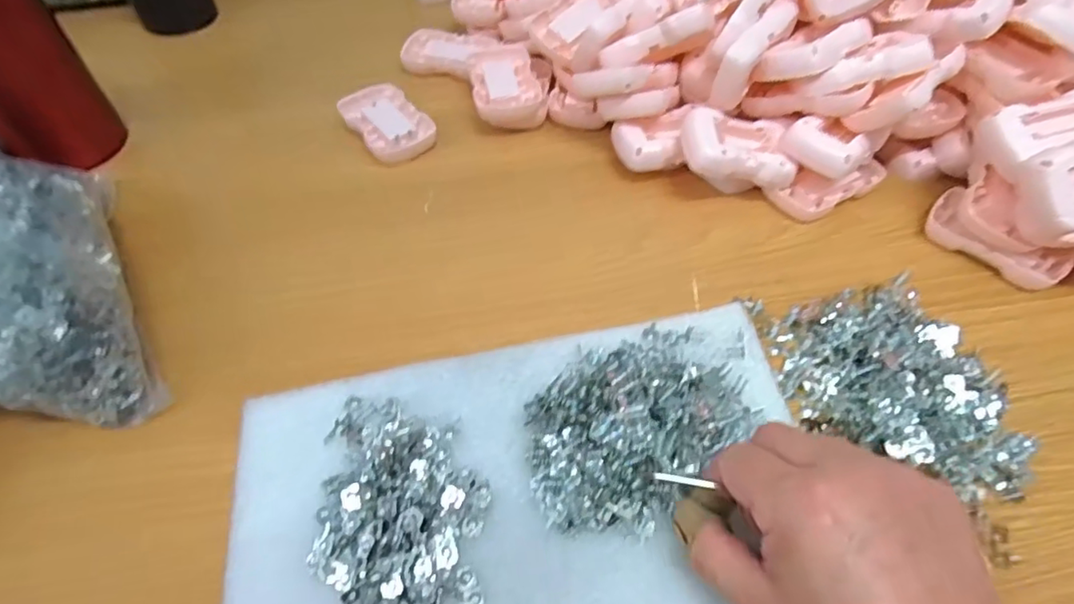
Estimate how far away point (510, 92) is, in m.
0.493
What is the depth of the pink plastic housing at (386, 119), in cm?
48.7
